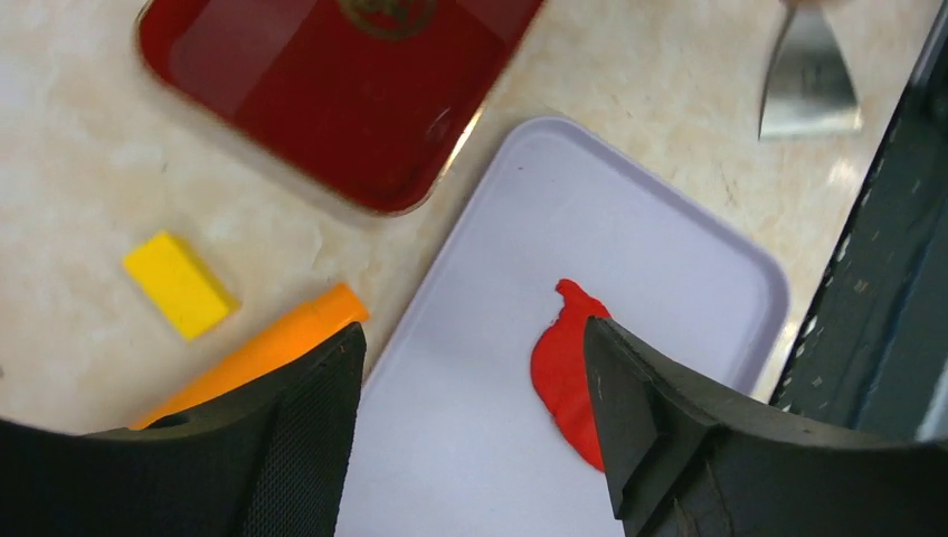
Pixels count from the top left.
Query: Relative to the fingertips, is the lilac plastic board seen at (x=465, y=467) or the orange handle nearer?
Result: the orange handle
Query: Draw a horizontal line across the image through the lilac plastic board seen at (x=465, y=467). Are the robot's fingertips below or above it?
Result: above
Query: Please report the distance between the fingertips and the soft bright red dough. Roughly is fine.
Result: 6 inches
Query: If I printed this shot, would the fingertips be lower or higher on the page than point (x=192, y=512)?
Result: higher
